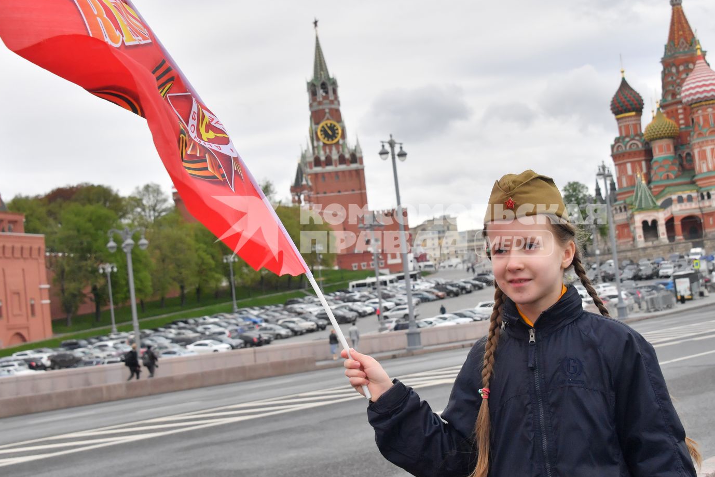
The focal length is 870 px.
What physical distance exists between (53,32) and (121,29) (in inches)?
14.8

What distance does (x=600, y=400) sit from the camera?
2812 millimetres

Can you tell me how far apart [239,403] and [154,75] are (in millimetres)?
16277

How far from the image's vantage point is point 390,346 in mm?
37343

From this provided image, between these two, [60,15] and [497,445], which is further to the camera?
[60,15]

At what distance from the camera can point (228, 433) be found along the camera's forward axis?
13.8 m

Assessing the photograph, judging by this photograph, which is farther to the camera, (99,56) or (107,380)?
(107,380)

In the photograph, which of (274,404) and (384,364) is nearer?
(274,404)

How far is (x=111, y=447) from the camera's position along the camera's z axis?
1361cm

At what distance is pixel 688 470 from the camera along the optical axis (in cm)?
280

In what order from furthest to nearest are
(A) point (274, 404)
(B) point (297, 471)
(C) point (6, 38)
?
1. (A) point (274, 404)
2. (B) point (297, 471)
3. (C) point (6, 38)

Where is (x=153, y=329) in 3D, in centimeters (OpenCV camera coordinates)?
(-1677, 750, 7298)

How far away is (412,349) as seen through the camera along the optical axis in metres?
34.9

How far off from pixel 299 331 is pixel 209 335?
6.59m

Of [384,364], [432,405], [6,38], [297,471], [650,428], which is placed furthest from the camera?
[384,364]

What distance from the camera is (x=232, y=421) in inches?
611

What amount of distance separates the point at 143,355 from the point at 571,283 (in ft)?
97.1

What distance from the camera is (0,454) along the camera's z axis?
14.3 m

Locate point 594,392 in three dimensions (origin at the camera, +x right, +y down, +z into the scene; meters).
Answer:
(0.78, 0.50, 2.82)

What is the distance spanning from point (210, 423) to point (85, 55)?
12.8 meters

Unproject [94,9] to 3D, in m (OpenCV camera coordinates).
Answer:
(-1.14, -0.99, 3.82)

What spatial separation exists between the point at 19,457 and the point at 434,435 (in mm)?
12093

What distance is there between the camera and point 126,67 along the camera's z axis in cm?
366
